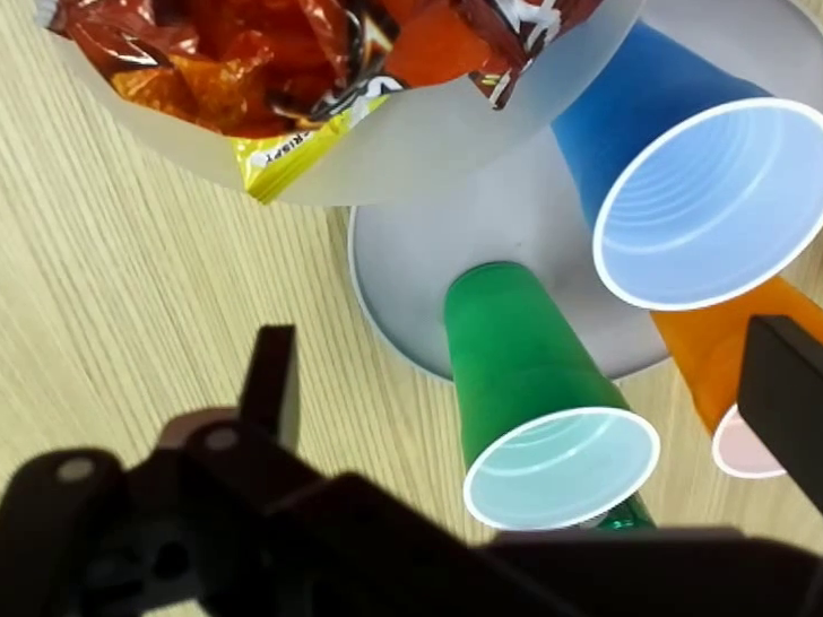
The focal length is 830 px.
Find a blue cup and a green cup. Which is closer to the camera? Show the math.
Blue cup: pixel (707, 159), depth ≈ 35.5 cm
Green cup: pixel (562, 451), depth ≈ 39.3 cm
Compare the depths: 35.5 < 39.3
Closer to the camera: blue cup
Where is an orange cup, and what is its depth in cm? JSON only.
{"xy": [702, 332], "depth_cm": 42.8}
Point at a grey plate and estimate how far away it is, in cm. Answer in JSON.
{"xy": [507, 216], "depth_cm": 43.3}
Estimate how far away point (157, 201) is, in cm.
39.8
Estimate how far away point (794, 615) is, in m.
0.084
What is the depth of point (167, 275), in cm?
42.4
